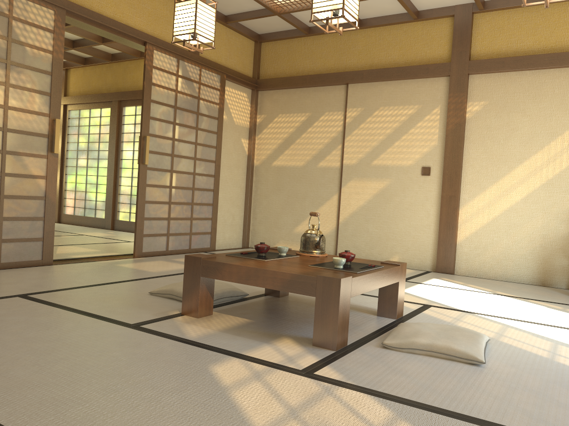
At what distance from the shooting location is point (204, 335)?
2479mm

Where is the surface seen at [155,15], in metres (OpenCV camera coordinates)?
(-1.40, -2.15, 5.35)

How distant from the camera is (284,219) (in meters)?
6.73

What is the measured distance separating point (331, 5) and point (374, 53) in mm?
3279

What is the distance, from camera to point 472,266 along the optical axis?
5426 millimetres

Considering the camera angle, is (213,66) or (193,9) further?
(213,66)

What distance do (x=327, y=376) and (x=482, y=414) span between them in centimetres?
59

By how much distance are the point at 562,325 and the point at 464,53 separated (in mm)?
3332

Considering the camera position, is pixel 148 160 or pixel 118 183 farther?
pixel 118 183

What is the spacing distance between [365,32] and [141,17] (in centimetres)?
269

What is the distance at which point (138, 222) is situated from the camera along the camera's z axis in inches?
205

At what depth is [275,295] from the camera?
3566 mm

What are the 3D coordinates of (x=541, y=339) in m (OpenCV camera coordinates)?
(1.48, 0.73, 2.83)

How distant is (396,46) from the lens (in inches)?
232

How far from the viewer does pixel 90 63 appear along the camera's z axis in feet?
28.8

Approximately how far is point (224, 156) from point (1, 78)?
3000 millimetres

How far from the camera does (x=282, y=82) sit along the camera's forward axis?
6660mm

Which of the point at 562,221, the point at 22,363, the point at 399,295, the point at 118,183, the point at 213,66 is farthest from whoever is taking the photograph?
the point at 118,183

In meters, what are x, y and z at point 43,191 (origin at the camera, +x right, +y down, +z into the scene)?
(-2.10, -0.19, 4.28)

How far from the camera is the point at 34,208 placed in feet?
13.9

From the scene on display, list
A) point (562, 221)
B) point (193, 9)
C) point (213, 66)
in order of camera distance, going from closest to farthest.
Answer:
point (193, 9) → point (562, 221) → point (213, 66)

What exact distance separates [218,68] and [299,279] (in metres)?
4.40

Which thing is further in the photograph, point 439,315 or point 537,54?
point 537,54
